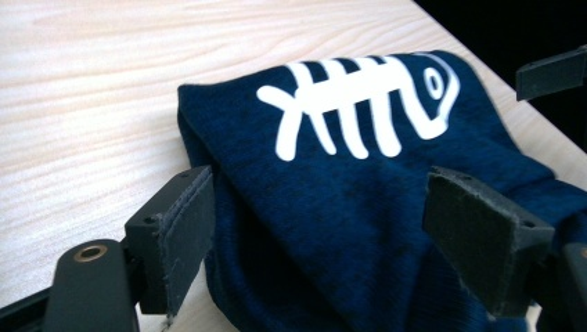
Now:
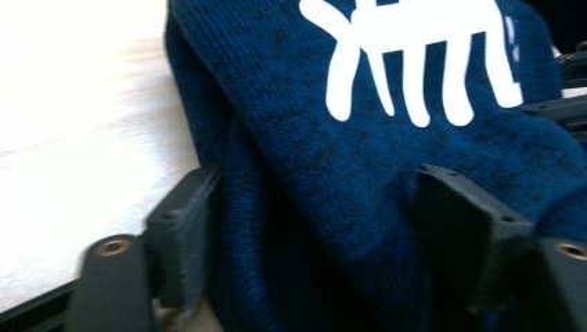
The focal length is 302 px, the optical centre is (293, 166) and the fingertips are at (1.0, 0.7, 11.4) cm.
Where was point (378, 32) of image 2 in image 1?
[316, 100]
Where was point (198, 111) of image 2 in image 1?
[198, 163]
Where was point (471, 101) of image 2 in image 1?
[399, 138]
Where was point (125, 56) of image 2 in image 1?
[150, 131]
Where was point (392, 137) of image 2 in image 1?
[334, 167]
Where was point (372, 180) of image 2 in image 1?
[316, 196]
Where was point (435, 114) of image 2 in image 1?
[372, 149]
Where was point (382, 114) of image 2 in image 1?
[323, 153]
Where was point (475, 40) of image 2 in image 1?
[392, 96]
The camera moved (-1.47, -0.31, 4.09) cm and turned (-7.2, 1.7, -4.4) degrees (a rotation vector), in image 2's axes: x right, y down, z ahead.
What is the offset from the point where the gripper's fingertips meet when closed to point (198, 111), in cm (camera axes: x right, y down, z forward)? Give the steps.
Same point in image 1: (198, 163)
Lens distortion: small
Corrected for the turn = (198, 163) rotated by (7.2, -1.7, 4.4) degrees = (189, 117)
Disparity in x = 189 - 198 = -9 px, too small to triangulate
Depth ~ 8.8 cm
Right of the camera = (x - centre x) * depth / focal length = (198 - 293) * 8.8 / 302 = -2.8 cm
Down from the camera = (y - centre y) * depth / focal length = (111 - 166) * 8.8 / 302 = -1.6 cm
From the fingertips = (right, down, depth) - fingertips = (-2.8, -1.6, 8.8) - (1.0, 0.7, 11.4) = (-3.8, -2.3, -2.6) cm
Would closing now pinch that exact spot? no
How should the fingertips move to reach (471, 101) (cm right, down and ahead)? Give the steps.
Same point in image 1: (399, 138)
Lens distortion: small
Corrected for the turn = (399, 138) rotated by (7.2, -1.7, 4.4) degrees = (394, 108)
Disparity in x = 394 - 471 = -77 px
Pixels from centre = 394 - 293 = 101 px
Depth = (focal length * move right - pixels from centre * move ahead) / disparity = (302 * (-1.47) - 101 * 4.09) / (-77) = (-443.94 - 413.09) / (-77) = -857.03 / (-77) = 11.1 cm
Right of the camera = (x - centre x) * depth / focal length = (471 - 293) * 11.1 / 302 = 6.5 cm
Down from the camera = (y - centre y) * depth / focal length = (101 - 166) * 11.1 / 302 = -2.4 cm
From the fingertips = (right, down, depth) - fingertips = (6.5, -2.4, 11.1) - (1.0, 0.7, 11.4) = (5.5, -3.1, -0.3) cm
Would closing now pinch that exact spot? no
